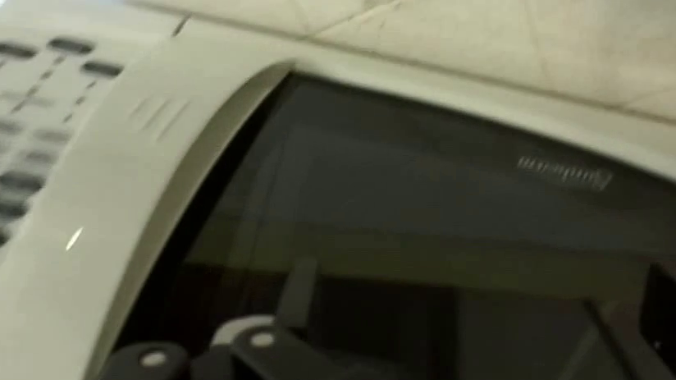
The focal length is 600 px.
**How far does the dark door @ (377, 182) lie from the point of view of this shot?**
0.261 m

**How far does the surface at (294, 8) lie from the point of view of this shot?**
0.328 m

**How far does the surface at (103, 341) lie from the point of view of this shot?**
0.164 m

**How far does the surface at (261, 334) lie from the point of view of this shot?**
0.116 m

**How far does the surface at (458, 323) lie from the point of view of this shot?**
0.213 m

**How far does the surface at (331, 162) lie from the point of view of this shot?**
0.264 m

